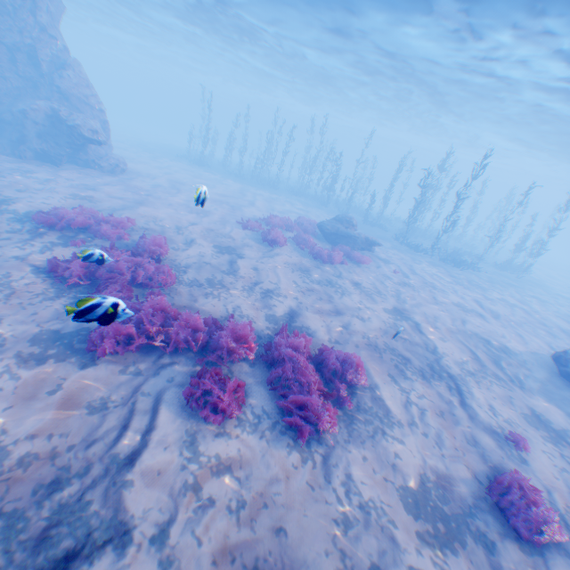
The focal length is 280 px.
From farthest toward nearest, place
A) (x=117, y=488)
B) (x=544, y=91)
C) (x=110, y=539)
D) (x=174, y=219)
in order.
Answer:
(x=544, y=91)
(x=174, y=219)
(x=117, y=488)
(x=110, y=539)

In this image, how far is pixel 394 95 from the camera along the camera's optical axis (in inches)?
1248

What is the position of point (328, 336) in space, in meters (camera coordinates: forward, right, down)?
(8.65, 1.31, 1.55)

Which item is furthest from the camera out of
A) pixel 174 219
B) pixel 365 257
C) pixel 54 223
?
pixel 365 257

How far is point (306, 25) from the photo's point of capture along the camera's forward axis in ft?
68.2

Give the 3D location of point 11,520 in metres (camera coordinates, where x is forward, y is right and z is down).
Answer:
(3.33, -3.20, 2.75)

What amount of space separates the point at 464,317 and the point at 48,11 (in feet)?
95.0

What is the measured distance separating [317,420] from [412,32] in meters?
22.7

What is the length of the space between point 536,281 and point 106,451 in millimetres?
33554

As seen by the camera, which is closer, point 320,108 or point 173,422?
point 173,422

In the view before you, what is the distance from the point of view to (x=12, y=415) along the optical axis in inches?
171

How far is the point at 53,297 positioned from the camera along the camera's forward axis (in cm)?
689

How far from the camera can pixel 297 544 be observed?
3.77 m

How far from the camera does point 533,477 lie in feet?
19.6

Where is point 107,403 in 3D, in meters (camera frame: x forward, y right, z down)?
(4.92, -3.07, 2.04)

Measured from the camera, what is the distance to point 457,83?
2297cm

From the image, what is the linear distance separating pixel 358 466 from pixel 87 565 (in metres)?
4.03

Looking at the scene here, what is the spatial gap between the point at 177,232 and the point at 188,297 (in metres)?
5.57

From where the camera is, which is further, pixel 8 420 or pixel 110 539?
pixel 8 420

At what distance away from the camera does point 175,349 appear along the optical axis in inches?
254

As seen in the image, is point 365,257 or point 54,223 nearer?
point 54,223

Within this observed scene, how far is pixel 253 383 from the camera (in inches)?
244

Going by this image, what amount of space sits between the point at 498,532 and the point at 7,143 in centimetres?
2598
